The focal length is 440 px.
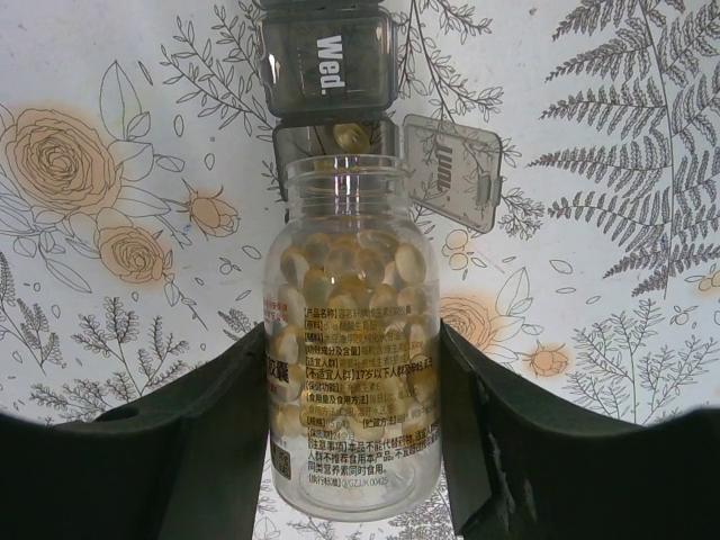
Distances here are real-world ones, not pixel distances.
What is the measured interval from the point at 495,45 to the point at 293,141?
0.245 ft

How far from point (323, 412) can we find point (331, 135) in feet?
0.272

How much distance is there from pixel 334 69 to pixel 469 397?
0.317 ft

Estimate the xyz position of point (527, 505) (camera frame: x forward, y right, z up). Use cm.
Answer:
(6.5, 2.5, -3.4)

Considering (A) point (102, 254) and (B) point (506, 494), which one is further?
(A) point (102, 254)

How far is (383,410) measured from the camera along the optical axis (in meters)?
0.108

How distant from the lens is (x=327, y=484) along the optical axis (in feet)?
0.353

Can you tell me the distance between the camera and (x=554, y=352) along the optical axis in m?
0.217

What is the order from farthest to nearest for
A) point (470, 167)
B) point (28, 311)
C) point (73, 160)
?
point (28, 311), point (73, 160), point (470, 167)

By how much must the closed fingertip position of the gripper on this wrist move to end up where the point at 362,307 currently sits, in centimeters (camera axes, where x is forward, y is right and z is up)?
(-4.1, 0.2, 1.1)

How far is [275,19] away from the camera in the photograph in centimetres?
12.3

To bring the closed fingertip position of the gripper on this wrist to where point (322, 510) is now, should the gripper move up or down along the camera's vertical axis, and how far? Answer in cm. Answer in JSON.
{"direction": "down", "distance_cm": 3.9}

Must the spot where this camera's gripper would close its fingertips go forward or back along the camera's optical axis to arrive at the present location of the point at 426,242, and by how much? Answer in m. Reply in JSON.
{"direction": "back", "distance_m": 0.022}

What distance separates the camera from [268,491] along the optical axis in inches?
10.39

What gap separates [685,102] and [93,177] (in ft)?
0.717

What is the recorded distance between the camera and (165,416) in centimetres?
7.2

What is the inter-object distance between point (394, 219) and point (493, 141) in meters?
0.031

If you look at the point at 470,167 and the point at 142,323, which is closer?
the point at 470,167

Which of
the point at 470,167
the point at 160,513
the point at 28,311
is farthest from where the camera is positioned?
the point at 28,311

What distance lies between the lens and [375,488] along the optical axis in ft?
0.352

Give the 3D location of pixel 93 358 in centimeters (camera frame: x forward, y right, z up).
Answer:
(20.6, -12.6, -3.9)

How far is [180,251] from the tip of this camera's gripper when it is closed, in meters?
0.083

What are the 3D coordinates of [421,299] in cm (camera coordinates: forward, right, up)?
(11.6, 1.6, -0.6)

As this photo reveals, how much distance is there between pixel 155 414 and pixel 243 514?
4.4cm

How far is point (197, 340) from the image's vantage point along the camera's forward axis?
204mm

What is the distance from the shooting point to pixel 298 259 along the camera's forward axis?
0.112 meters

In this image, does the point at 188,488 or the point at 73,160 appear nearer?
the point at 188,488
